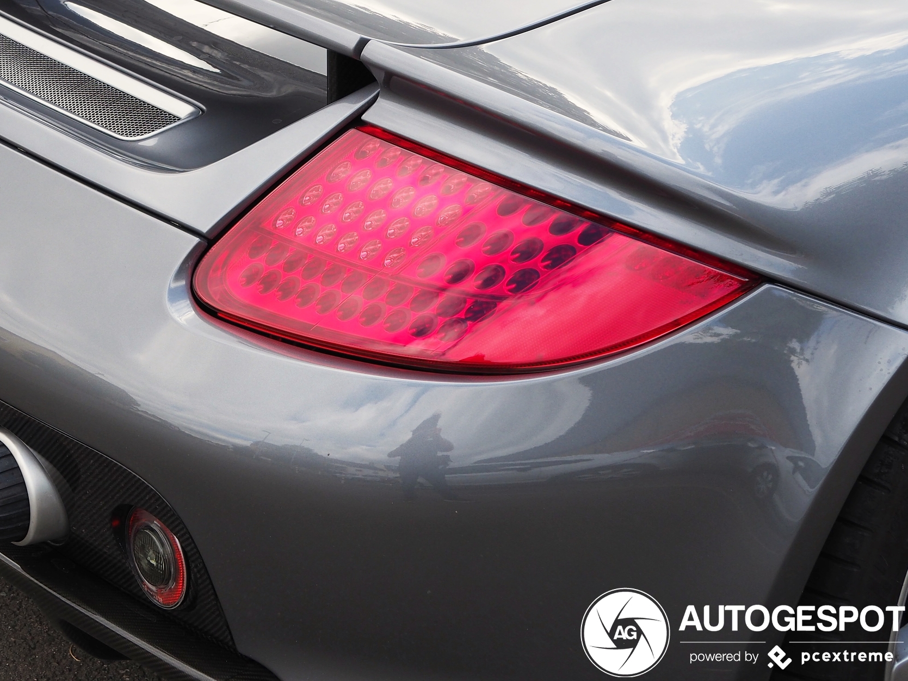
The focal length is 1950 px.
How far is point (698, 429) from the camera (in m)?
1.90
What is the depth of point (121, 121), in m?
2.24
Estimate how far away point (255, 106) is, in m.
2.24
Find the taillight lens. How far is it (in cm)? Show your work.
Location: (446, 268)
Opposite edges: (218, 243), (745, 289)
Size in pixels = √((745 − 218)² + (289 − 243)²) = 529 px
Real size ≈ 53.2 cm
Depth = focal length × real size ÷ size in pixels = 1950 × 53.2 ÷ 529 = 196.1 cm
